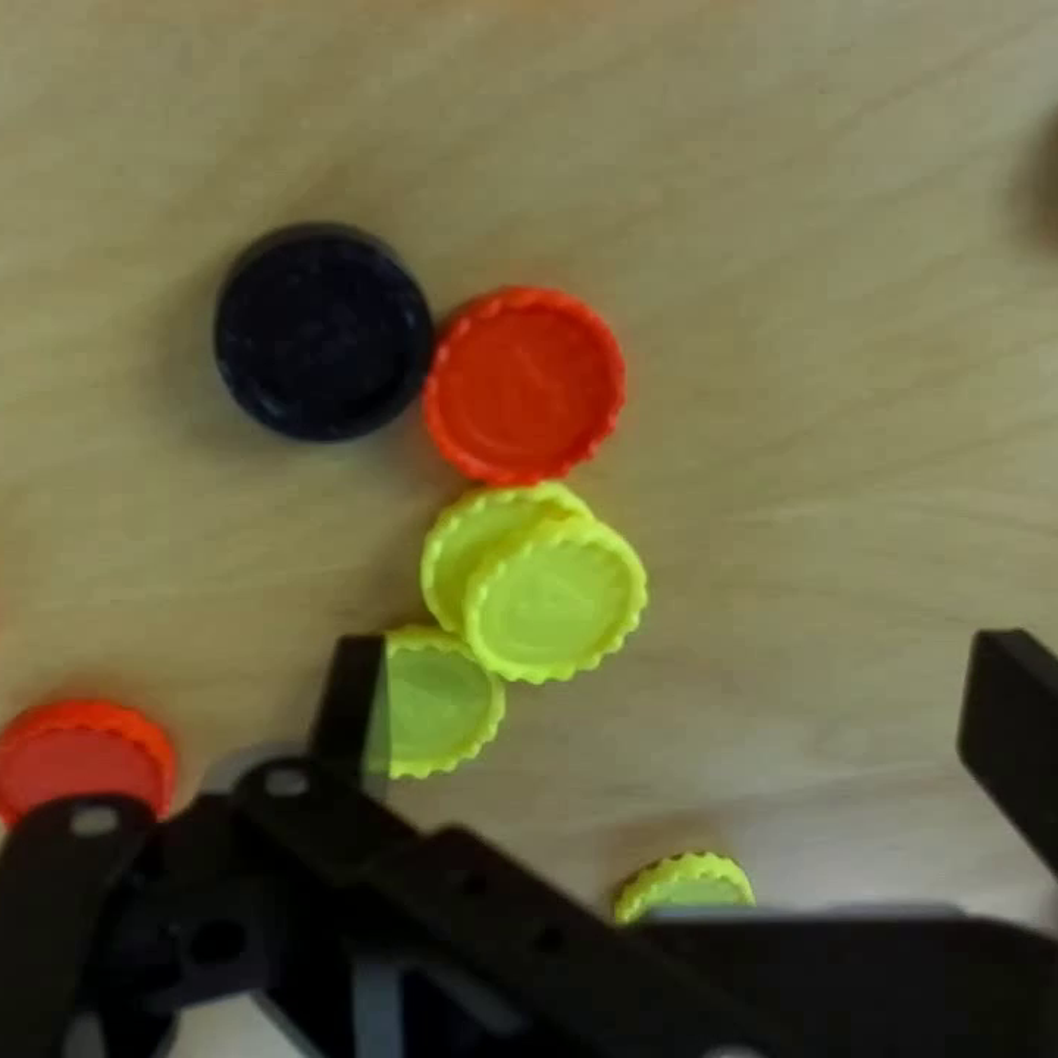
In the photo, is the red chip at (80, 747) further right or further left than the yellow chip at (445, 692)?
left
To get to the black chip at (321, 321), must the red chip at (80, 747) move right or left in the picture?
right
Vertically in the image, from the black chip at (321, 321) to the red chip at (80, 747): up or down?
down
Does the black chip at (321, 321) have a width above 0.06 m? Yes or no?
no
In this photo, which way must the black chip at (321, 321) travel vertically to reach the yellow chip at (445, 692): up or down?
down
